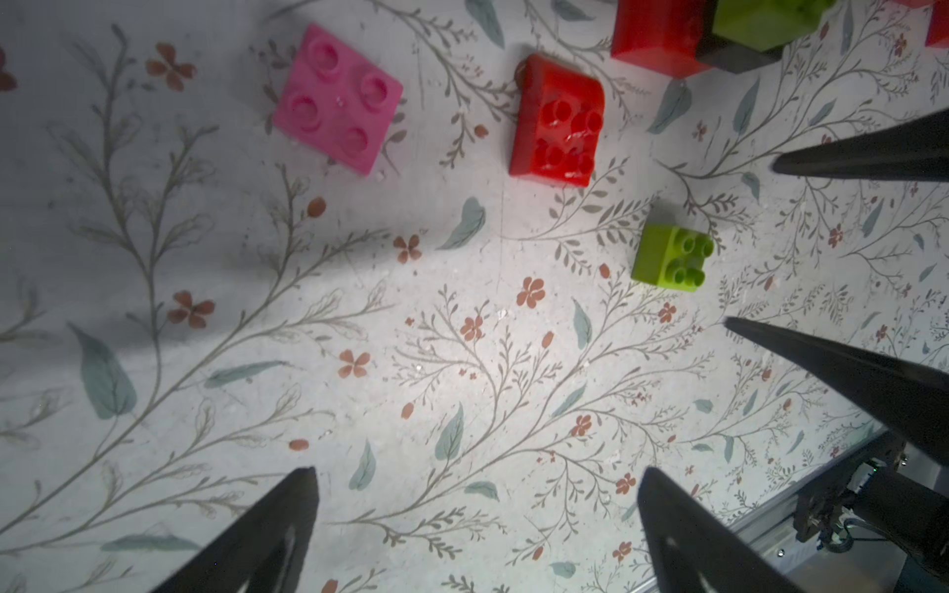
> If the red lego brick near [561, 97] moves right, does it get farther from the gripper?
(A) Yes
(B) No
(A) Yes
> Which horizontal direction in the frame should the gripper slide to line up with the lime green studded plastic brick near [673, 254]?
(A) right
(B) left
(A) right
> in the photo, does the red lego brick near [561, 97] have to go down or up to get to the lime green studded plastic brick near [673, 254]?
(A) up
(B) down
(B) down
